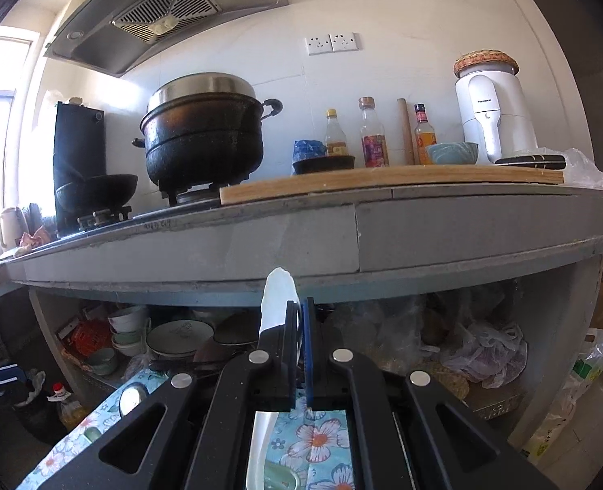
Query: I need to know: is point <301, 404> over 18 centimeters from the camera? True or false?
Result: true
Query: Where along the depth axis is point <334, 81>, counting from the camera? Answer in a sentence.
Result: I'd estimate 67.9 centimeters.
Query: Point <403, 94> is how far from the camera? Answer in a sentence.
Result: That's 64.7 centimeters.
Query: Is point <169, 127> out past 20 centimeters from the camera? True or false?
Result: true
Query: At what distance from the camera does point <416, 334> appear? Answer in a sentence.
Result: Point <416, 334> sits about 41.7 centimeters away.
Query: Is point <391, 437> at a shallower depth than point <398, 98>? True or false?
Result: true
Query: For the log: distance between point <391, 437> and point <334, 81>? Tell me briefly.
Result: About 86.3 centimeters, straight-line.
